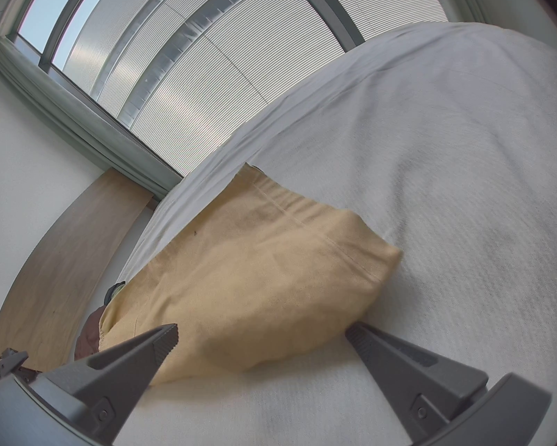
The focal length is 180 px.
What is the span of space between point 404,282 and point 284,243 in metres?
0.070

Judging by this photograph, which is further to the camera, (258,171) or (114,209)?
(114,209)

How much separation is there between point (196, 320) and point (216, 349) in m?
0.022

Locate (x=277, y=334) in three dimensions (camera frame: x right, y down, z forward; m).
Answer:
(0.000, 0.053, 0.077)

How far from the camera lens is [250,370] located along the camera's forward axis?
3.83 inches

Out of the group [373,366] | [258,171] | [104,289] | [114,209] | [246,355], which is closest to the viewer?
[373,366]

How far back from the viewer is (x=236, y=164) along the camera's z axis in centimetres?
40.4

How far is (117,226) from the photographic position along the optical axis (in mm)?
834

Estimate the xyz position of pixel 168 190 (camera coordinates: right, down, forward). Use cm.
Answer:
(-77.7, -23.8, 113.9)

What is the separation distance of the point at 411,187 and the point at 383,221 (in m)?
0.033

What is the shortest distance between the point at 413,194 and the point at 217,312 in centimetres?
14.2

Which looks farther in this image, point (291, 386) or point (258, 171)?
point (258, 171)

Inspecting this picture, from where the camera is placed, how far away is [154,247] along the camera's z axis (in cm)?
47.2

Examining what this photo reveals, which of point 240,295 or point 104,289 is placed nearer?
point 240,295

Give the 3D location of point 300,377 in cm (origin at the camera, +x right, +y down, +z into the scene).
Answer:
(1.4, 8.5, 7.9)

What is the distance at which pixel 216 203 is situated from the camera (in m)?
0.257

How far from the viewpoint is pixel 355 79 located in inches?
12.20

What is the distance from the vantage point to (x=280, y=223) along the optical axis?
0.143 metres

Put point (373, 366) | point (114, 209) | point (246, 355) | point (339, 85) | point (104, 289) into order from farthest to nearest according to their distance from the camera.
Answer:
point (114, 209) → point (104, 289) → point (339, 85) → point (246, 355) → point (373, 366)

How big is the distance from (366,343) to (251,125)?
30.38 inches

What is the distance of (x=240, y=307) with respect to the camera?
89 millimetres

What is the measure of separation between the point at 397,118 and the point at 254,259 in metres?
0.200

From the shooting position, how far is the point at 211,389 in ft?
0.326
